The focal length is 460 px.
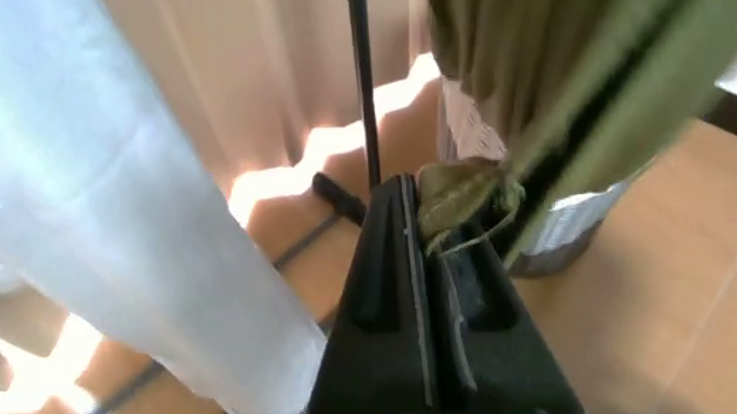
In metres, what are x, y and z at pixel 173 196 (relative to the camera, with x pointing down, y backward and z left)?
(-0.006, -0.242, 0.100)

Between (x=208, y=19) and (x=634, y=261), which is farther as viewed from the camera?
(x=634, y=261)

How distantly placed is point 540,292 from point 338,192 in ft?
1.450

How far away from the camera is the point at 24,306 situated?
0.737 m

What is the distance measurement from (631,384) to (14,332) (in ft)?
3.285

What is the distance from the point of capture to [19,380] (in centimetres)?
79.6

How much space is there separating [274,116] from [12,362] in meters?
0.609

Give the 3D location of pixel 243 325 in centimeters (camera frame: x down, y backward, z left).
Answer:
(8.4, -33.0, 8.8)

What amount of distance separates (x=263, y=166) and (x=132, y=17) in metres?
0.373

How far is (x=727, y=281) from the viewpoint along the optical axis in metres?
0.853

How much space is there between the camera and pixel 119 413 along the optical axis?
769mm

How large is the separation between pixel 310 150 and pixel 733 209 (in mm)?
900

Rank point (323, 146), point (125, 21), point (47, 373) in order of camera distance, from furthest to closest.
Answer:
point (323, 146) → point (47, 373) → point (125, 21)

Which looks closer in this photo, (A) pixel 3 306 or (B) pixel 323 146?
(A) pixel 3 306

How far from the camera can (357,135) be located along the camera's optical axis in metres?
1.066

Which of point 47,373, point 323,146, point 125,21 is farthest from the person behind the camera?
point 323,146

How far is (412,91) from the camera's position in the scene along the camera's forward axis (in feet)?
3.835

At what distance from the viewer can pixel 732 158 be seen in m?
1.029

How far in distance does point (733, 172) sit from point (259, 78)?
102.9cm

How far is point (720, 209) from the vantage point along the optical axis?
37.33 inches

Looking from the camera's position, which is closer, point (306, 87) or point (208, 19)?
point (208, 19)

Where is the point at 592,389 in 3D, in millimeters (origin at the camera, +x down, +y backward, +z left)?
(301, -753, -370)

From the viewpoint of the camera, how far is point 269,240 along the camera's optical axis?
951mm
